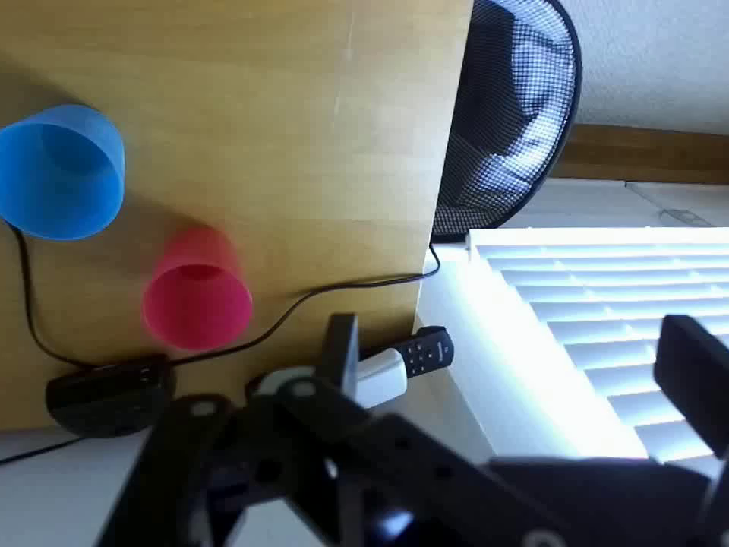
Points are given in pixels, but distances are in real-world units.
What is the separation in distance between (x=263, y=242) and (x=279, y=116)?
11.2 cm

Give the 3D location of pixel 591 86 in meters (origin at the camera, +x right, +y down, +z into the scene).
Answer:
(0.564, -0.463, 1.353)

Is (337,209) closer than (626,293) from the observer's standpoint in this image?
Yes

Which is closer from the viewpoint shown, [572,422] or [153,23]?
[153,23]

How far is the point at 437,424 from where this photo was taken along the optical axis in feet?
1.916

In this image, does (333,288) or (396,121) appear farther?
(333,288)

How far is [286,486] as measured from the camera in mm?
117

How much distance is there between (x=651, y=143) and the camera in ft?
4.867

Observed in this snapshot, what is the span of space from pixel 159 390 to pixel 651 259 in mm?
773

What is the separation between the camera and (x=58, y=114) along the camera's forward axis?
0.368 m

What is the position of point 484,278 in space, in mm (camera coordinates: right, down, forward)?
(172, 7, 790)

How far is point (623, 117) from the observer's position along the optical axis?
142.3cm

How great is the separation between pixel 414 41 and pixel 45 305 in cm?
37.3

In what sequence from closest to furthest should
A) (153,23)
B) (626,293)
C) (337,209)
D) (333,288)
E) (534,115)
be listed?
1. (153,23)
2. (337,209)
3. (333,288)
4. (626,293)
5. (534,115)

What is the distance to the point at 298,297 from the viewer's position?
0.534 metres

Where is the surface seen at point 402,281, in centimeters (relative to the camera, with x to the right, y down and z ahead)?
(3.7, 0.8, 54.9)

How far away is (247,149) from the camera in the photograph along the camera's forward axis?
45.2 centimetres

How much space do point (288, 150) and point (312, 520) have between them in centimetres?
38.4

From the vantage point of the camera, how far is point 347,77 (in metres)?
0.441

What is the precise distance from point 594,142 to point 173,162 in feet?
4.187

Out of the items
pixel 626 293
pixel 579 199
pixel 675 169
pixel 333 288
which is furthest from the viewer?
pixel 675 169

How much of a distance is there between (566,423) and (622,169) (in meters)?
1.148

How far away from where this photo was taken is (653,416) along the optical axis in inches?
21.93
